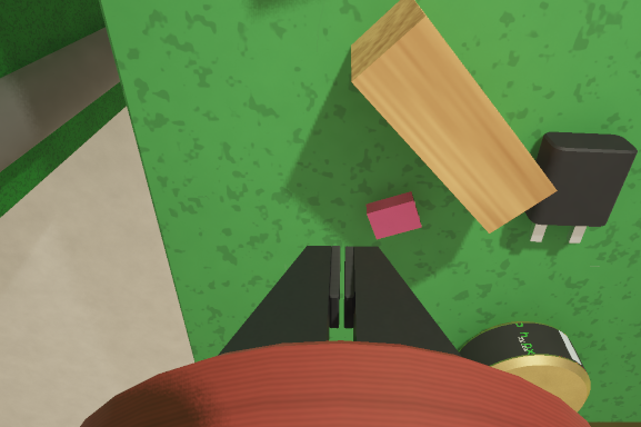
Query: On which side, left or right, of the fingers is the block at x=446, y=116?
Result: right
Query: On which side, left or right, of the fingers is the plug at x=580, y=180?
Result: right
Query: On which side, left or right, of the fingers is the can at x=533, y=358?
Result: right
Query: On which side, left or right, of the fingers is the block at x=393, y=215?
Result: right
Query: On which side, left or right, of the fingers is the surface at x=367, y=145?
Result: right
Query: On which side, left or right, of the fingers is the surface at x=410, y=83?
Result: right
